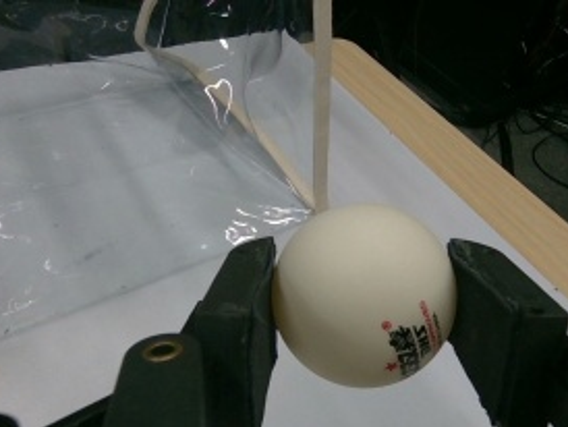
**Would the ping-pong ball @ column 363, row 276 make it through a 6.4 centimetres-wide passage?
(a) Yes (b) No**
a

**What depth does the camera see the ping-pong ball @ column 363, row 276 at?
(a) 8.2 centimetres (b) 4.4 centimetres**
a

